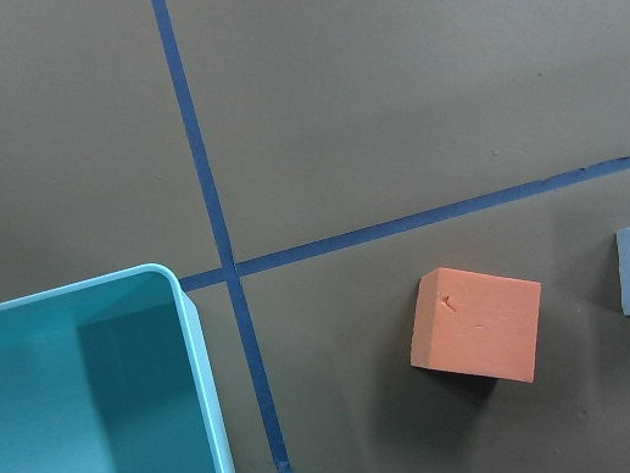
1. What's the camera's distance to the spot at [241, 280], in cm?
about 39.3 cm
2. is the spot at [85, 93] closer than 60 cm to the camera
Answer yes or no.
yes
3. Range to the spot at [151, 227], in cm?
about 39.7 cm
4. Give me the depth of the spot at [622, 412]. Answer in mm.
about 388 mm
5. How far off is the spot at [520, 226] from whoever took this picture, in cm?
about 40.9 cm
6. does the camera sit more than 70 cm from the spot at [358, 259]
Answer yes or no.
no
